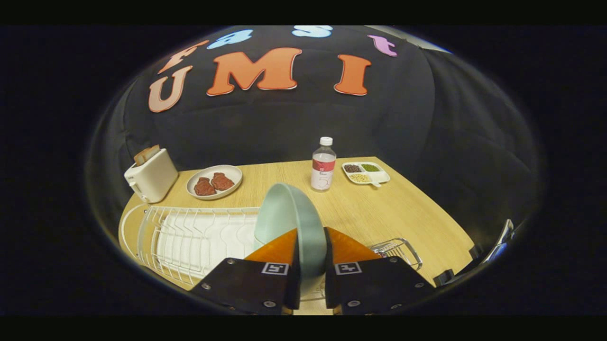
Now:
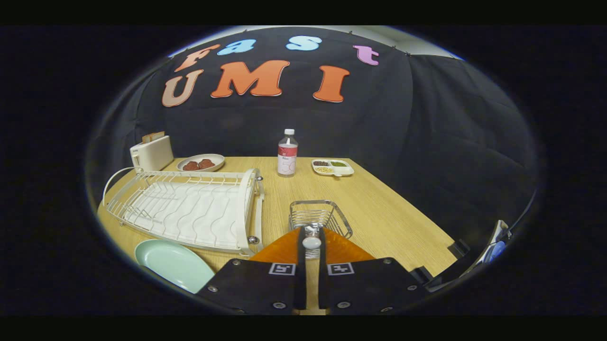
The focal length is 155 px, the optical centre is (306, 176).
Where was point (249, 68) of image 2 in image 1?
[250, 58]
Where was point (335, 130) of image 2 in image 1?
[359, 126]
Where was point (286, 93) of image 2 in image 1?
[301, 85]
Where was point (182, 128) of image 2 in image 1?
[179, 135]
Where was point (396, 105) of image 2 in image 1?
[418, 97]
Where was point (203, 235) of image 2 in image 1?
hidden
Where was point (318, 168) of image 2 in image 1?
[353, 176]
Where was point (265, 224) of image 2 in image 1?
hidden
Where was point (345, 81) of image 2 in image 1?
[367, 72]
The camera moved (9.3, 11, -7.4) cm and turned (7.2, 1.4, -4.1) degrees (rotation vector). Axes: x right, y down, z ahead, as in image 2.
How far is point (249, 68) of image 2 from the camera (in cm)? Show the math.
In image 1: (250, 58)
Lens distortion: too large to triangulate
Estimated depth ≈ 50.3 cm
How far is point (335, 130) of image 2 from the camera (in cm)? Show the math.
In image 1: (359, 126)
Lens distortion: too large to triangulate
Estimated depth ≈ 76.3 cm
